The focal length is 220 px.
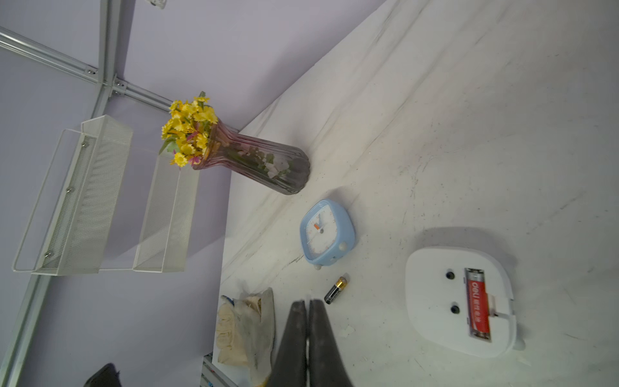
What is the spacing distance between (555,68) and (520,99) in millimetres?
36

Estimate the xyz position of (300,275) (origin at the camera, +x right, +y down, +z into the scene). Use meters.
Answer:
(-0.011, 0.161, 0.435)

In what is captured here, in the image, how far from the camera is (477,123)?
263mm

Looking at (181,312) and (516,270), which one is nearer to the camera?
(516,270)

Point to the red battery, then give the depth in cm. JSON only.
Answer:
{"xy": [478, 303], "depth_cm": 20.2}

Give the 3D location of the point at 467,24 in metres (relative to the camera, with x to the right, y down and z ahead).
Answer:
(0.221, -0.209, 0.294)

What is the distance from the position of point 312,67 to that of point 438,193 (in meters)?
0.43

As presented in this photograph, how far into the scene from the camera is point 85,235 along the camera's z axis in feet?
1.52

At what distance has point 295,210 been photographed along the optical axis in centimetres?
48.9

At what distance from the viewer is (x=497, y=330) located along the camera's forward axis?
188 mm

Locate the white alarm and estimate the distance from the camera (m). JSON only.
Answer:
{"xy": [431, 301], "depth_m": 0.228}

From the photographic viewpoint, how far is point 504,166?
0.778 feet

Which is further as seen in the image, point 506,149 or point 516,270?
point 506,149

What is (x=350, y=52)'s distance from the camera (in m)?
0.46

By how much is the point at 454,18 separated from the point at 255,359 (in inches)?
26.29

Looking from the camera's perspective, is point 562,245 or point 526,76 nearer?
point 562,245

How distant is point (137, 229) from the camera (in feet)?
2.01

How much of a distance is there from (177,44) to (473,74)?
624mm

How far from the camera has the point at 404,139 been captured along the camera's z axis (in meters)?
0.33
